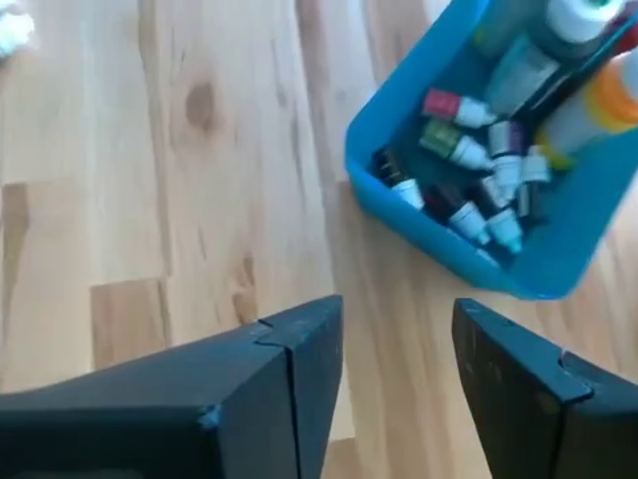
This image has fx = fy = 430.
Prompt: Judge whether the surface at (226, 164) lies more than 50 cm away from the camera. (yes/no)
Response: no

Prompt: Judge whether the surface at (565, 355) lies more than 10 cm away from the camera. (yes/no)
Response: no

Prompt: Judge whether the surface at (524, 253) lies more than 16 cm away from the camera. (yes/no)
Response: yes

Prompt: Judge whether the surface at (186, 330) lies more than 11 cm away from the camera. (yes/no)
Response: yes

Prompt: Judge whether the surface at (134, 108) lies more than 40 cm away from the camera. (yes/no)
Response: no

Prompt: Judge whether the surface at (188, 168) lies more than 14 cm away from the camera. (yes/no)
Response: yes

